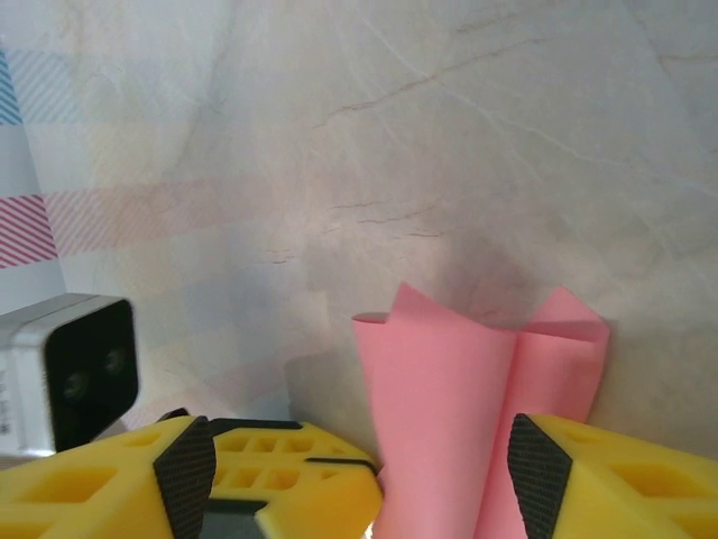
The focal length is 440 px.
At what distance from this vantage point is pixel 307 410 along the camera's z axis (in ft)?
0.589

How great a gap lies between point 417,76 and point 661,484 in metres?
0.093

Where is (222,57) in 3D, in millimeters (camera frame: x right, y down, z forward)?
(-49, -79, 163)

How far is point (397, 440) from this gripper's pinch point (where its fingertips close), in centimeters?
4.9

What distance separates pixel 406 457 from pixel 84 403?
103 mm

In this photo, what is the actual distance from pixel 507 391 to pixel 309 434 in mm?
86

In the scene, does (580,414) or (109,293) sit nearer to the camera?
(580,414)

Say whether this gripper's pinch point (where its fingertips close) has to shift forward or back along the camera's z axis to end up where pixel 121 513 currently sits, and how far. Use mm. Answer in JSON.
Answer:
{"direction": "back", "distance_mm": 32}

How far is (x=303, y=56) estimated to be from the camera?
13.1cm

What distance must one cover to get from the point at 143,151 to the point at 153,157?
0.014m

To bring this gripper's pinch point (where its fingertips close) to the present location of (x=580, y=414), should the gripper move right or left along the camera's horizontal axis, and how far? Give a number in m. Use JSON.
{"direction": "right", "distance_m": 0.047}

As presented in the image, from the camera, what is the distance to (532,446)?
0.267 ft

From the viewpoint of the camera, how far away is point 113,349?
153mm

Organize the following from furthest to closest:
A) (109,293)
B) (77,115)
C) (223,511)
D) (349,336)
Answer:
(109,293)
(77,115)
(349,336)
(223,511)

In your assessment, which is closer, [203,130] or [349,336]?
[349,336]

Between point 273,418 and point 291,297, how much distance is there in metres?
0.071

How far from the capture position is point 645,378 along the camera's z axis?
0.083 m

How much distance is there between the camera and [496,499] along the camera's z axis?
11.6 centimetres

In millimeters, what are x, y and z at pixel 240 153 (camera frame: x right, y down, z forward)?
(-44, -46, 170)

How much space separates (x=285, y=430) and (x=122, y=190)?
0.212 meters

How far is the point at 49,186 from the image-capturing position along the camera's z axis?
0.480 metres

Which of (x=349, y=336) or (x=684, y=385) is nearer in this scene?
(x=684, y=385)

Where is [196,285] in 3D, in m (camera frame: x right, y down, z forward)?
(-0.084, 0.008, 0.235)

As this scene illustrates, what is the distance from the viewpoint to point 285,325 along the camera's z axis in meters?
0.176

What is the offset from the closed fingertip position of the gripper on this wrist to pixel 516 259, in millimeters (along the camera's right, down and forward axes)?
(34, -37, 3)

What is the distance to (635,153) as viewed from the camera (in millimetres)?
75

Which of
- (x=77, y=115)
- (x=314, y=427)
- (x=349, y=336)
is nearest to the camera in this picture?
(x=349, y=336)
